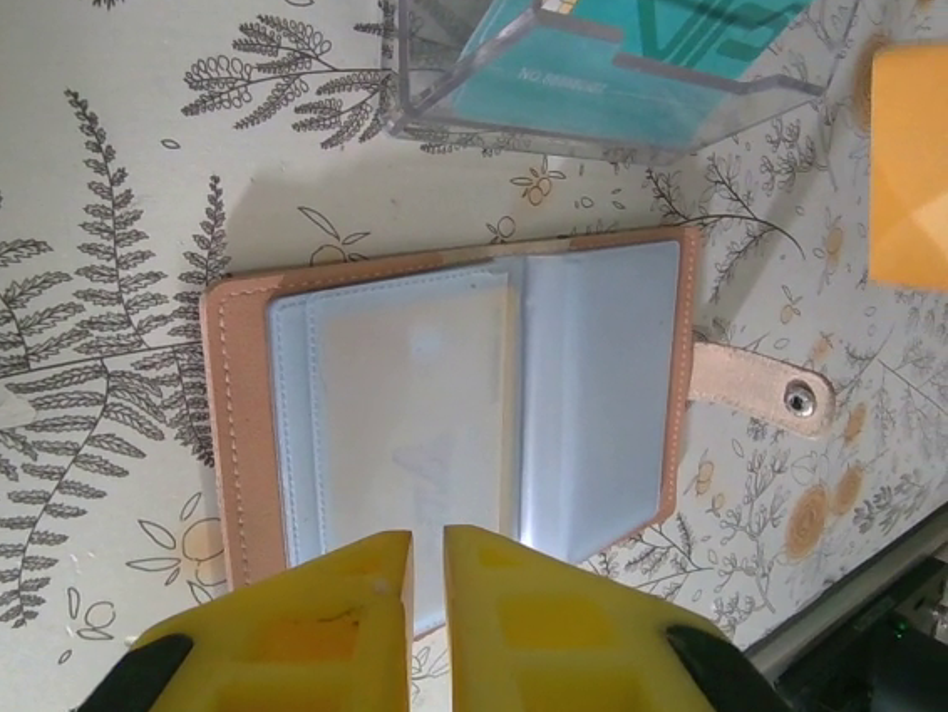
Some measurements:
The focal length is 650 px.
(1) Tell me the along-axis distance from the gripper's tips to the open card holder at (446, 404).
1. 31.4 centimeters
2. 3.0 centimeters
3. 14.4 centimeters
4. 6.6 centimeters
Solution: 4. 6.6 centimeters
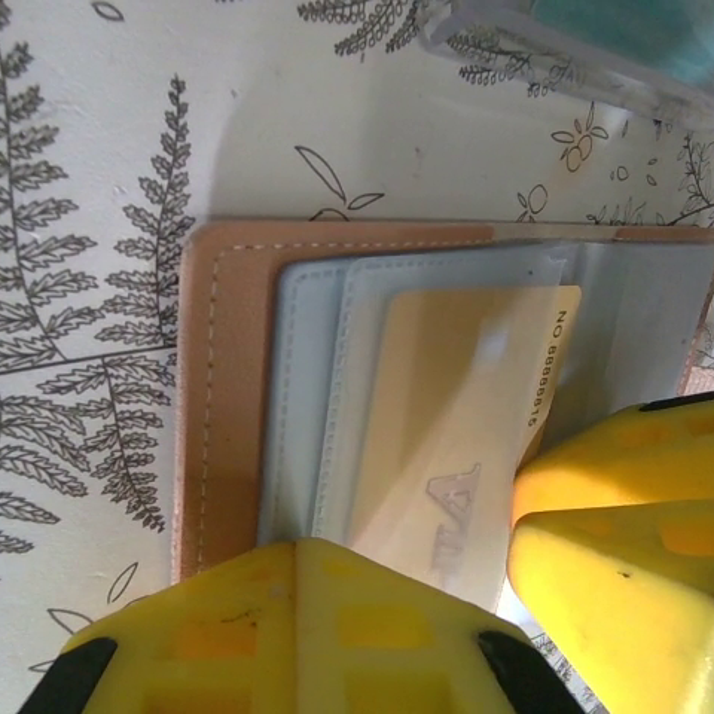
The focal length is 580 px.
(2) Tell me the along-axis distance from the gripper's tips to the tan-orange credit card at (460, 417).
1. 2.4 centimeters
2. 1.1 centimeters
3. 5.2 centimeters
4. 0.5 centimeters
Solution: 1. 2.4 centimeters
